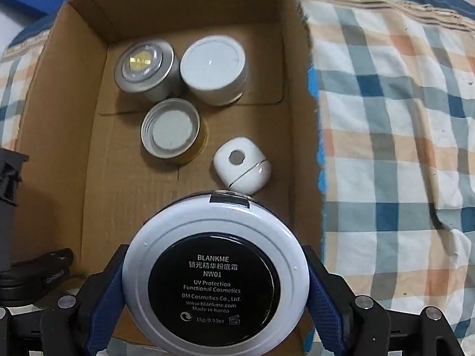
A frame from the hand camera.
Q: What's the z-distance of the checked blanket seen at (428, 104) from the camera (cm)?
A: 22.2 centimeters
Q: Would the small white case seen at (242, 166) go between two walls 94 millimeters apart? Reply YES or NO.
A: YES
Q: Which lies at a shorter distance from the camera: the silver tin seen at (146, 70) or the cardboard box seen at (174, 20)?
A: the silver tin
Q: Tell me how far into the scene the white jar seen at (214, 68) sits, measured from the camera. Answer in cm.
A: 23.5 centimeters
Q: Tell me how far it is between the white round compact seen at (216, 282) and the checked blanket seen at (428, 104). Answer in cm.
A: 30.9 centimeters
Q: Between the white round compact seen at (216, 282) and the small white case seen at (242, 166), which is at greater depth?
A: the small white case
